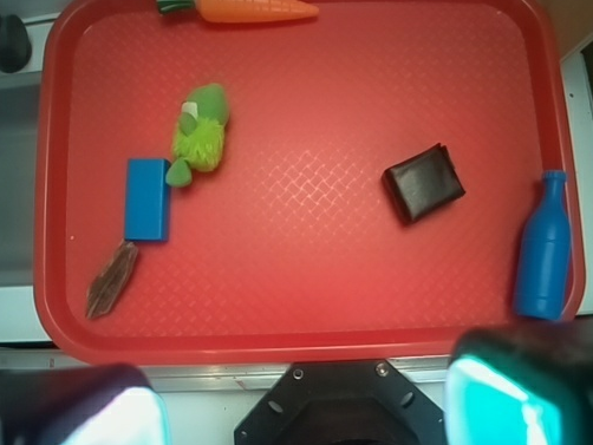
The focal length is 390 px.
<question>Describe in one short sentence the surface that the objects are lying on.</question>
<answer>The objects are lying on a red plastic tray with a textured surface.</answer>
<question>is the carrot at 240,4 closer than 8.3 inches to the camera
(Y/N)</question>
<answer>N</answer>
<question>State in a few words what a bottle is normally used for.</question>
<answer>Holding liquids</answer>
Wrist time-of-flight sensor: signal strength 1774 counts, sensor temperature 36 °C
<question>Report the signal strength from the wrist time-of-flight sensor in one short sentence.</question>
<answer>The signal strength is 1774 counts.</answer>
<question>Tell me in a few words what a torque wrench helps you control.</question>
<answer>How tightly a bolt is turned</answer>
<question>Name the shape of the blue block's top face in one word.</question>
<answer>Rectangle</answer>
